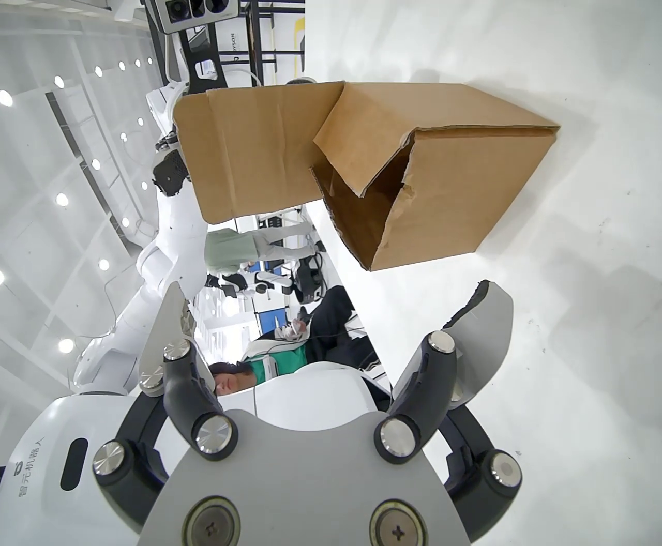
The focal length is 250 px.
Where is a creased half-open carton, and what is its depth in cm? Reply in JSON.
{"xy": [415, 171], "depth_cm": 10.0}
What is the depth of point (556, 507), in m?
0.127
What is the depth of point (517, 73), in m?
0.116
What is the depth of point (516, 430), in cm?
15.3
